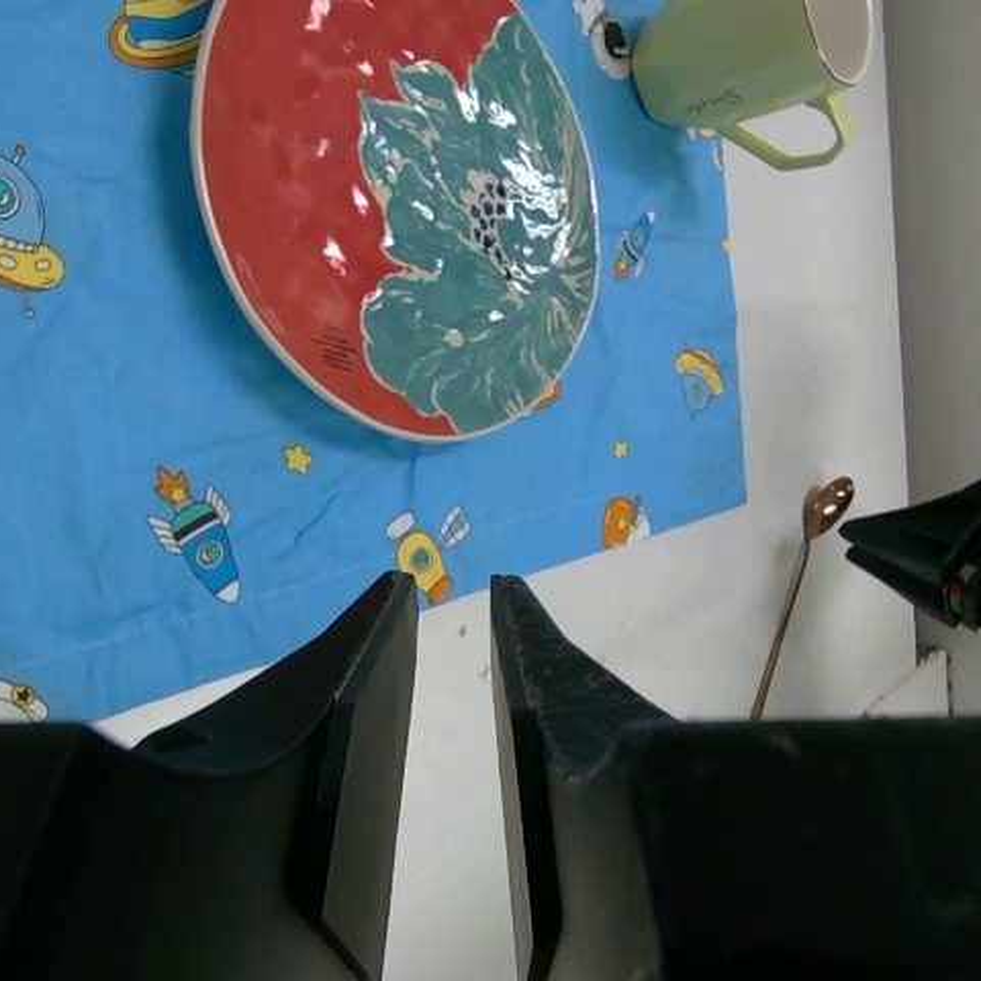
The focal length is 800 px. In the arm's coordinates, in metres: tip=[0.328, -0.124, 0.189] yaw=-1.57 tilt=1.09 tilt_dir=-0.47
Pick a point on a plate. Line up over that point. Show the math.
Plate: pixel (395, 172)
Going straight down, the gripper lands at: (134, 558)
Gap right in the picture ≈ 0.104 m
Gap up in the picture ≈ 0.164 m
Picture right, in the arm's axes = (cos(yaw), sin(yaw)) = (cos(-1.57), sin(-1.57)) = (0.001, -1.000)
Picture up, in the arm's axes = (-sin(yaw), cos(yaw)) = (1.000, 0.001)
Move = gap right · picture right + gap up · picture up = 0.104 · (0.001, -1.000) + 0.164 · (1.000, 0.001) = (0.164, -0.104) m
Goal = tip + move = (0.328, -0.124) + (0.164, -0.104) = (0.492, -0.228) m
Distance to move = √(0.164² + (-0.104)²) = 0.194 m
Already lined up (within 0.02 m)? 0.194 ≥ 0.02, so no
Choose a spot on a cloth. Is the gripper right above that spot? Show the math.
Cloth: pixel (95, 509)
Going straight down, the gripper lands at: (134, 558)
Gap right in the picture ≈ -0.014 m
Gap up in the picture ≈ 0.018 m
Picture right, in the arm's axes = (cos(yaw), sin(yaw)) = (cos(-1.57), sin(-1.57)) = (0.001, -1.000)
Picture up, in the arm's axes = (-sin(yaw), cos(yaw)) = (1.000, 0.001)
Move = gap right · picture right + gap up · picture up = -0.014 · (0.001, -1.000) + 0.018 · (1.000, 0.001) = (0.018, 0.014) m
Goal = tip + move = (0.328, -0.124) + (0.018, 0.014) = (0.346, -0.110) m
Distance to move = √(0.018² + 0.014²) = 0.023 m
Lined up (within 0.02 m)? 0.023 ≥ 0.02, so no
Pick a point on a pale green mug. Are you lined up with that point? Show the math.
Pale green mug: pixel (716, 62)
Going straight down, the gripper lands at: (134, 558)
Gap right in the picture ≈ 0.280 m
Gap up in the picture ≈ 0.259 m
Picture right, in the arm's axes = (cos(yaw), sin(yaw)) = (cos(-1.57), sin(-1.57)) = (0.001, -1.000)
Picture up, in the arm's axes = (-sin(yaw), cos(yaw)) = (1.000, 0.001)
Move = gap right · picture right + gap up · picture up = 0.280 · (0.001, -1.000) + 0.259 · (1.000, 0.001) = (0.259, -0.280) m
Goal = tip + move = (0.328, -0.124) + (0.259, -0.280) = (0.587, -0.404) m
Distance to move = √(0.259² + (-0.280)²) = 0.381 m
Lined up (within 0.02 m)? 0.381 ≥ 0.02, so no
